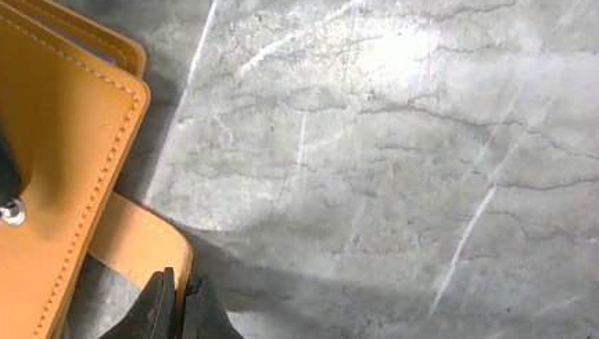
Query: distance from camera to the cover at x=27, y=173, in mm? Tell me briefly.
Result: Looks like 157 mm.
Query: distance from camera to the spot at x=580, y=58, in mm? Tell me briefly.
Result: Looks like 122 mm.
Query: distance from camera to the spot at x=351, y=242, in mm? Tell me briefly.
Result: Looks like 143 mm.
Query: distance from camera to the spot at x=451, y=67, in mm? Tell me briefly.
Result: Looks like 131 mm.
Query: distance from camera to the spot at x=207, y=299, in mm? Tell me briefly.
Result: Looks like 119 mm.
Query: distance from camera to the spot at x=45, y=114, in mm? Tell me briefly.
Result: Looks like 152 mm.
